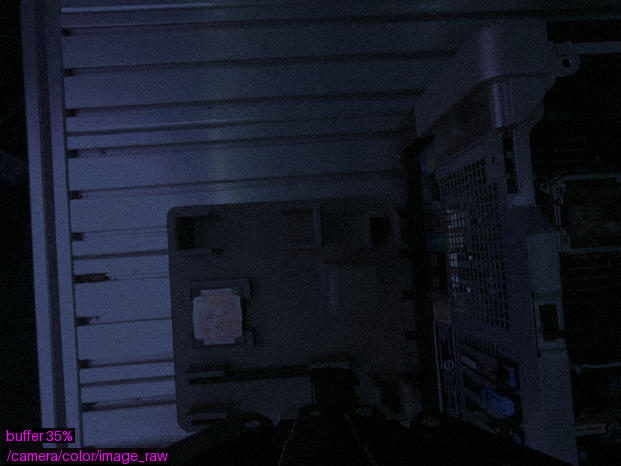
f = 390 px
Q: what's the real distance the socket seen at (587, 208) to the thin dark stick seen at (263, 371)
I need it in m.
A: 0.347
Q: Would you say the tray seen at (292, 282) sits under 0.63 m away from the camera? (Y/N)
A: Y
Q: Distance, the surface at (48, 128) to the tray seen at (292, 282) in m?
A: 0.276
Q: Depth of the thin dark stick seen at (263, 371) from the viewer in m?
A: 0.354
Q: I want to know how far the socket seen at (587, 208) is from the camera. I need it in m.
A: 0.366
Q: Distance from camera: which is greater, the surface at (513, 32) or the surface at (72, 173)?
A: surface at (72, 173)
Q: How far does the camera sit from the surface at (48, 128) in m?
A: 0.363
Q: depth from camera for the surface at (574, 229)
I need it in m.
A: 0.365
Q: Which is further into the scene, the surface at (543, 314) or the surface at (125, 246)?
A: surface at (125, 246)
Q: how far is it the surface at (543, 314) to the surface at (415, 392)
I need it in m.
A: 0.184
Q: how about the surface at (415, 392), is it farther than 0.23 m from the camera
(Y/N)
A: Y
